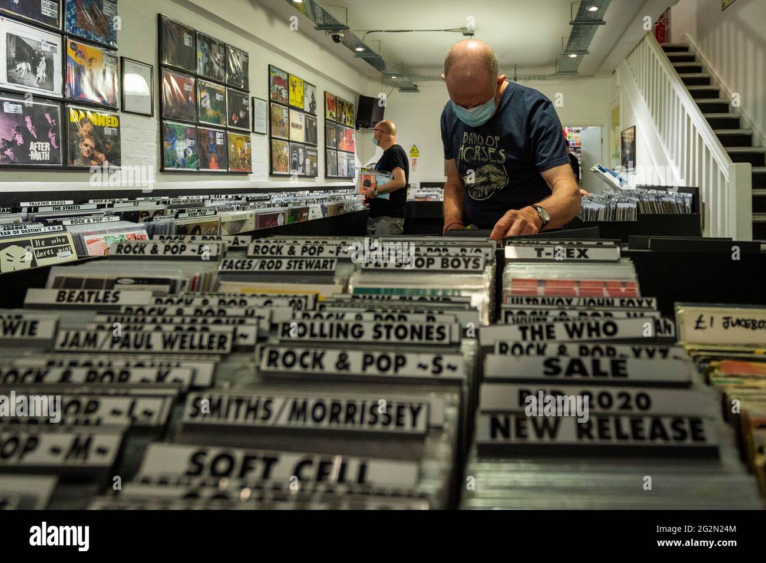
The man wearing blue t-shirt at (501, 151) lies at roughly 2.5 m from the camera.
The blue face mask at (475, 112) is at a depth of 2.5 m.
The depth at the spot at pixel (56, 119) is 4.3 m.
